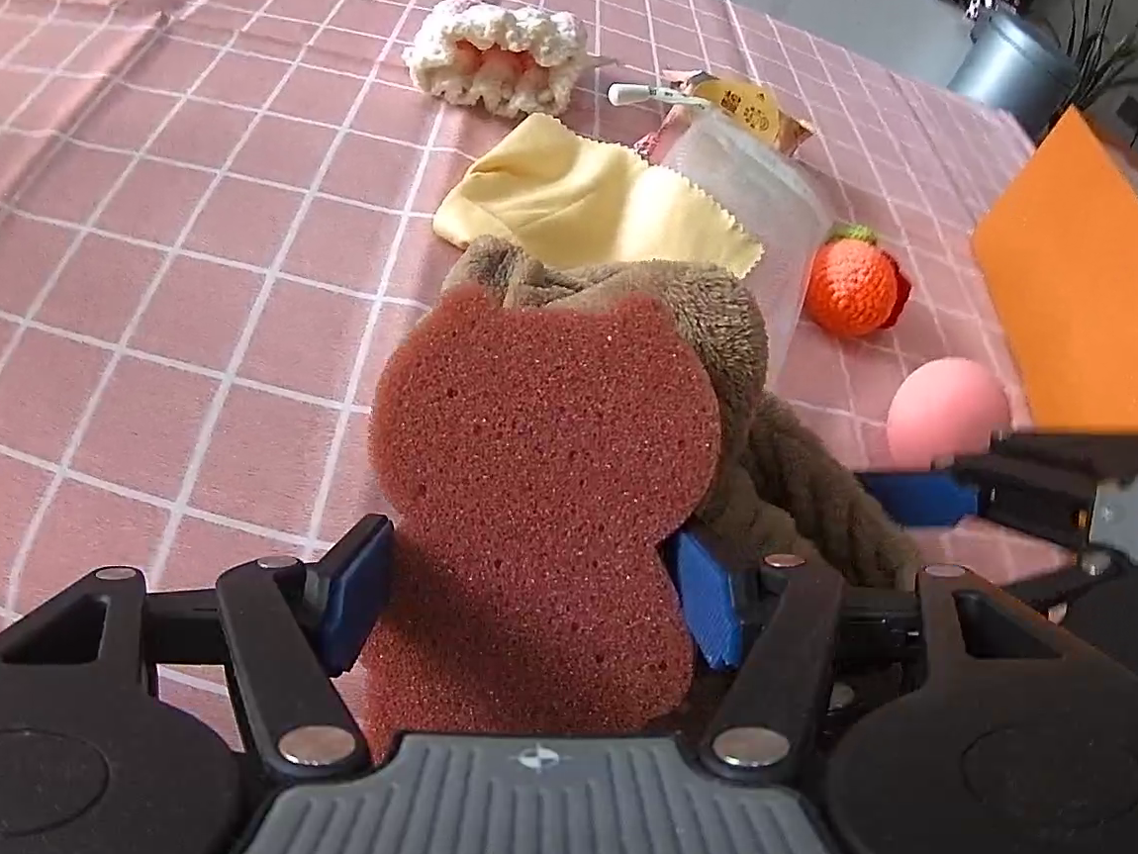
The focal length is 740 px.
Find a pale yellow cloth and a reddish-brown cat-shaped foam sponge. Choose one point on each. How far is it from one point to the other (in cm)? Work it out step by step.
Pale yellow cloth: pixel (574, 201), depth ≈ 28.6 cm
Reddish-brown cat-shaped foam sponge: pixel (541, 446), depth ≈ 13.0 cm
Difference in the image plane ≈ 7.8 cm
Depth difference = 28.6 − 13.0 = 15.6 cm
Distance = √(difference in the image plane² + depth difference²) = √(7.8² + 15.6²) = 17.4 cm
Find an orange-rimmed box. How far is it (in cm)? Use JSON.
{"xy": [1135, 317], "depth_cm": 25.9}
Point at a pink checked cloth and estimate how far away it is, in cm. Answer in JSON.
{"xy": [90, 249], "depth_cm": 22.3}
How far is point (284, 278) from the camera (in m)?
0.241
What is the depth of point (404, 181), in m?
0.288
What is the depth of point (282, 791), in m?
0.055
